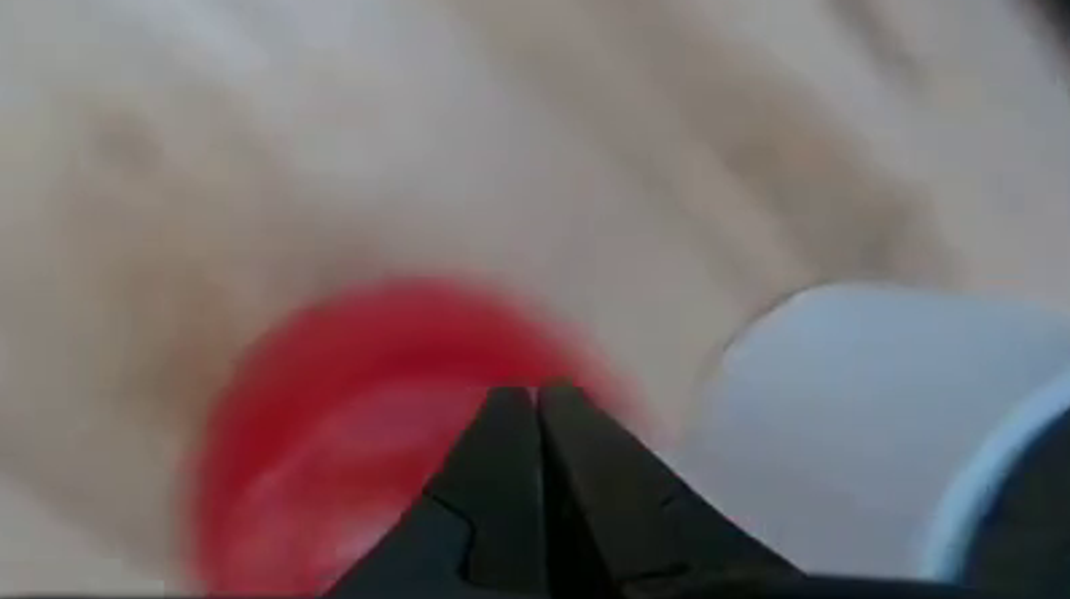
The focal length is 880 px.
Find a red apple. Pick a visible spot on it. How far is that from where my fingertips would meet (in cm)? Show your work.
Where the fingertips would meet: pixel (513, 420), depth ≈ 10.9 cm
Red apple: pixel (356, 431), depth ≈ 18.3 cm
Ahead = object depth − fingertip depth = 18.3 − 10.9 = 7.4 cm
Right of the fingertips ≈ -2.6 cm
Down from the fingertips ≈ 1.5 cm
Total distance = √(ahead² + right² + down²) = √(7.4² + (-2.6)² + 1.5²) = 8.0 cm
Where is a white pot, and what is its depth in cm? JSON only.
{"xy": [934, 431], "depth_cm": 15.5}
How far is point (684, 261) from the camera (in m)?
0.206
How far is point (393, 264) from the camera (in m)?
0.186
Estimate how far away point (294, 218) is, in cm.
17.9
